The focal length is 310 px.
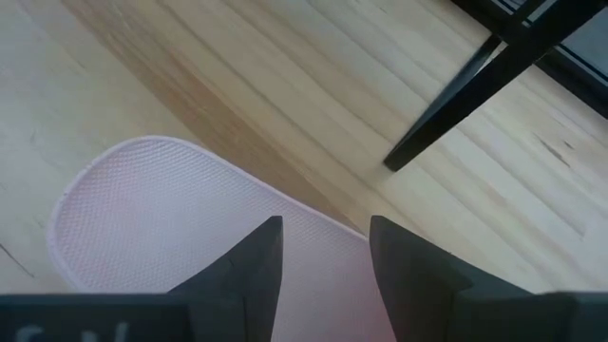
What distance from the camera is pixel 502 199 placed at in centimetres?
20.9

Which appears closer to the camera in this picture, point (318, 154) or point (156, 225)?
point (156, 225)

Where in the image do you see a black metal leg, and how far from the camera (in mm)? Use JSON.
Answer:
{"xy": [456, 95], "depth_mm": 141}

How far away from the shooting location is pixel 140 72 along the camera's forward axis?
0.613 feet

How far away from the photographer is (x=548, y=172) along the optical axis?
0.755ft

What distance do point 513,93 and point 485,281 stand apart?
0.854ft

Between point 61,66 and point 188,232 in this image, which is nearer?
point 188,232

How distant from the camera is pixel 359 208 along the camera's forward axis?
7.15 inches

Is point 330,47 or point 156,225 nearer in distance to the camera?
point 156,225

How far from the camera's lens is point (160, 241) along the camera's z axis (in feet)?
0.402

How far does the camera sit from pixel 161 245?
12.2 cm

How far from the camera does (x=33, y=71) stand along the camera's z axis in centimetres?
17.1

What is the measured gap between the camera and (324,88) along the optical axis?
0.704 ft

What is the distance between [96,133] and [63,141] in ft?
0.051

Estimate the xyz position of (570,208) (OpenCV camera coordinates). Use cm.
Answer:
(19.5, 2.6, 22.0)

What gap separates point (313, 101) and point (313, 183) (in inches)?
2.40

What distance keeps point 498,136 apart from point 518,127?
0.026 m

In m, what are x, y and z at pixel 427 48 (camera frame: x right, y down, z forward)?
(0.107, -0.105, 0.259)
